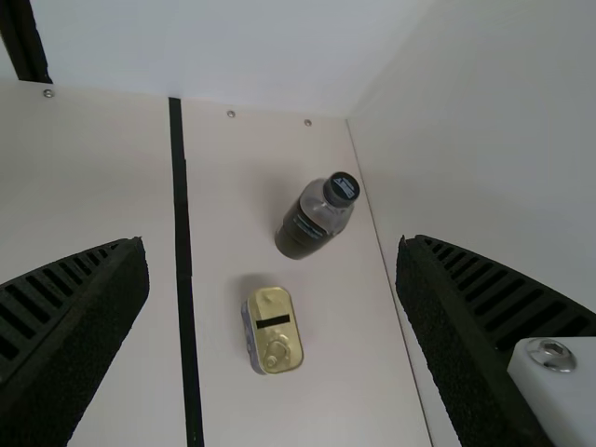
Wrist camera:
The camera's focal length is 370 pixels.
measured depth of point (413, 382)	20.6 inches
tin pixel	(274, 331)
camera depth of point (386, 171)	23.6 inches
